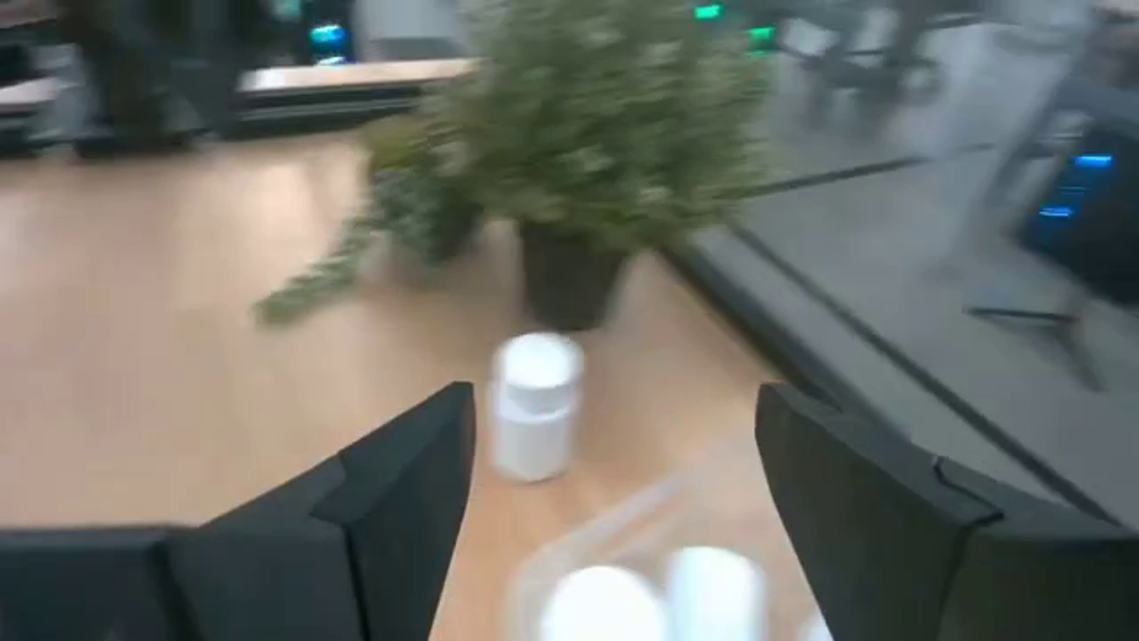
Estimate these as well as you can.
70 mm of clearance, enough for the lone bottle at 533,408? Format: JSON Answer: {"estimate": true}
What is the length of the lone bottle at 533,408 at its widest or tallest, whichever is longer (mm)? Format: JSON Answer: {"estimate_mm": 78}
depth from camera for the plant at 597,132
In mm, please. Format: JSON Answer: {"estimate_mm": 256}
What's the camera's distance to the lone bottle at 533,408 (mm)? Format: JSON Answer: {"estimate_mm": 265}
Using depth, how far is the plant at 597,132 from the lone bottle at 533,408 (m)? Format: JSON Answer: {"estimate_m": 0.127}
